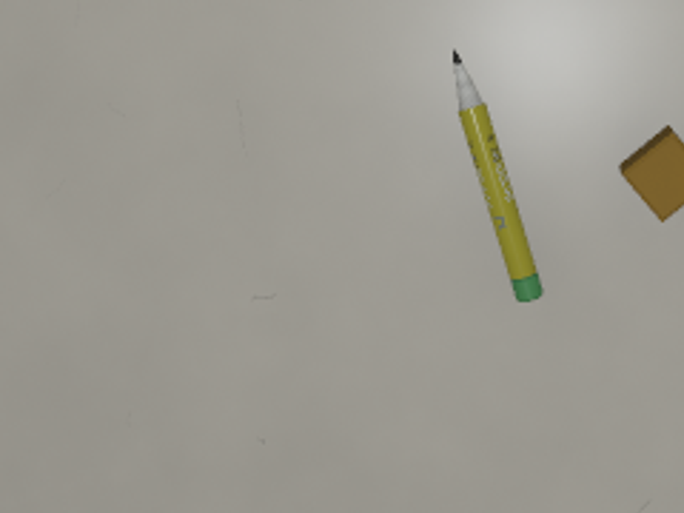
the pen @ (497, 186) camera range:
39 cm
the cube @ (665, 175) depth:
37 cm
the spot at (505, 143) depth value:
39 cm
the spot at (92, 209) depth value:
43 cm
distance camera to the spot at (286, 47):
40 cm
range to the spot at (477, 494):
43 cm
depth at the spot at (457, 92):
39 cm
